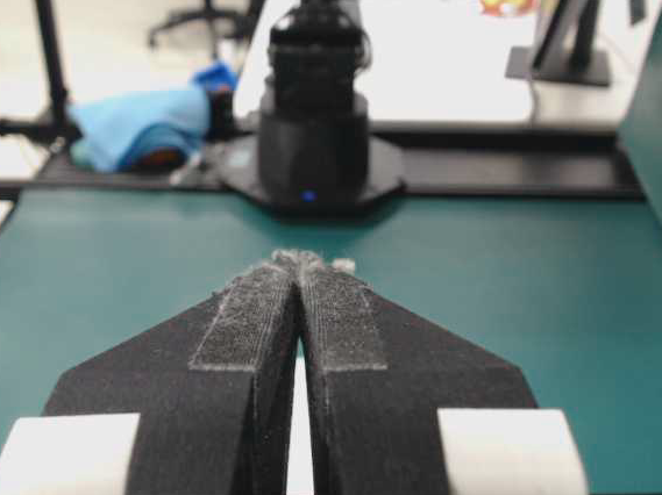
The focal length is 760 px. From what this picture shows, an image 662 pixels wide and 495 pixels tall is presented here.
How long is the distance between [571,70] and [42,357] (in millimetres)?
929

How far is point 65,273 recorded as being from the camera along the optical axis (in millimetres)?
678

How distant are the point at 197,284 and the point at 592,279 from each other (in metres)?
0.360

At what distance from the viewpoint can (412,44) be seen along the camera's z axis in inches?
50.44

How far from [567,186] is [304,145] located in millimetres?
307

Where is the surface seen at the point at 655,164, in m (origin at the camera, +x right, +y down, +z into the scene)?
(0.335, -0.086, 0.789)

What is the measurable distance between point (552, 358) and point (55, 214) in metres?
0.503

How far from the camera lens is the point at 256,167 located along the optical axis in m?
0.813

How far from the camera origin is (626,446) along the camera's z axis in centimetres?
52.0

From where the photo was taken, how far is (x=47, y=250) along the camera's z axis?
710mm

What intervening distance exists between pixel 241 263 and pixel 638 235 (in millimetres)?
401

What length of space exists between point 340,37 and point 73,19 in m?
3.757

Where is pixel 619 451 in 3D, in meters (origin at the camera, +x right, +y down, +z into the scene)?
(0.196, 0.139, 0.517)

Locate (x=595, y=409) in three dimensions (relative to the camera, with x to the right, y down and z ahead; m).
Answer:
(0.191, 0.117, 0.551)

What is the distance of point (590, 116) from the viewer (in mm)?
1022

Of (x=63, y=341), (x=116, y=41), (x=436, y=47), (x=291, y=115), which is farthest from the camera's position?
(x=116, y=41)

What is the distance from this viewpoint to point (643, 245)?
2.474ft

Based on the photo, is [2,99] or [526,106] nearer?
[526,106]

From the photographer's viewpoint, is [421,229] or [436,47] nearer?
[421,229]

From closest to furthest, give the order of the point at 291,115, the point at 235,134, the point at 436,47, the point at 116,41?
the point at 291,115 → the point at 235,134 → the point at 436,47 → the point at 116,41

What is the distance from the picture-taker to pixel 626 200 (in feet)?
2.751

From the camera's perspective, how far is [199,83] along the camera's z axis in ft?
3.313

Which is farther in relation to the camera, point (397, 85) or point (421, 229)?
point (397, 85)
